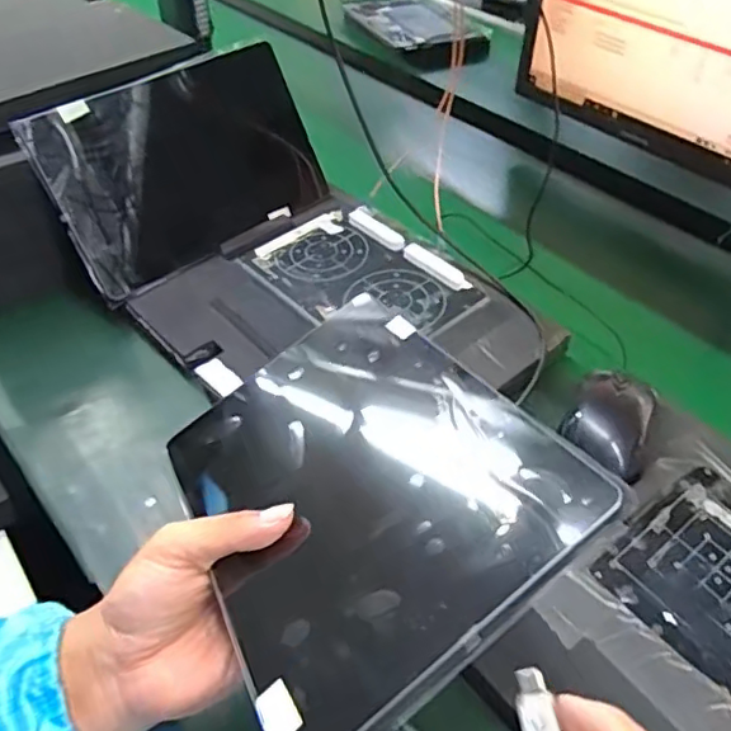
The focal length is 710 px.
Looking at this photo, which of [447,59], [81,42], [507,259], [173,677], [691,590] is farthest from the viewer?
[447,59]

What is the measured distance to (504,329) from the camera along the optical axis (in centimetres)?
59.1

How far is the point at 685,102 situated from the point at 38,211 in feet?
2.110

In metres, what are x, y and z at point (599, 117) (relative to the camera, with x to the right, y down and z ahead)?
(0.277, -0.294, 0.818)

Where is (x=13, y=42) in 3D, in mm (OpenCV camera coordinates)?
(-399, -368, 817)

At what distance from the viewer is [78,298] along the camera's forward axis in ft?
2.167

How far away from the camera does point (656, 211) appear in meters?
0.829

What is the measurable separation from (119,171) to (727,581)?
1144 mm

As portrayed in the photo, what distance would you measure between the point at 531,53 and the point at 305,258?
429 mm

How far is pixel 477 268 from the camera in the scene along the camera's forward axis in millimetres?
666

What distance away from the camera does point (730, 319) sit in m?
0.804

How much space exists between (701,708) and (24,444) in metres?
0.501

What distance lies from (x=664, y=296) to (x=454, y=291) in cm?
37.0

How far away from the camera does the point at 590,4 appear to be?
75.9cm

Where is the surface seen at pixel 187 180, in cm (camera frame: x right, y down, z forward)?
(-31.7, -33.2, 128.0)

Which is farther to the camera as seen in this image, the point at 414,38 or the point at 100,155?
the point at 100,155

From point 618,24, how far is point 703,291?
31.8 cm

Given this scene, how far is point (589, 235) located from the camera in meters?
0.909

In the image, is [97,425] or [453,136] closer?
[97,425]

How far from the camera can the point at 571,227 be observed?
3.025 ft

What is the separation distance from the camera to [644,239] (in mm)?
856

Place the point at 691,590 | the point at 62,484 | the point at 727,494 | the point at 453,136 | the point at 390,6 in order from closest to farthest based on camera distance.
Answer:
the point at 691,590
the point at 727,494
the point at 62,484
the point at 453,136
the point at 390,6

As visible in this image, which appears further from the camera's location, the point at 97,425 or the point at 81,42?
the point at 81,42
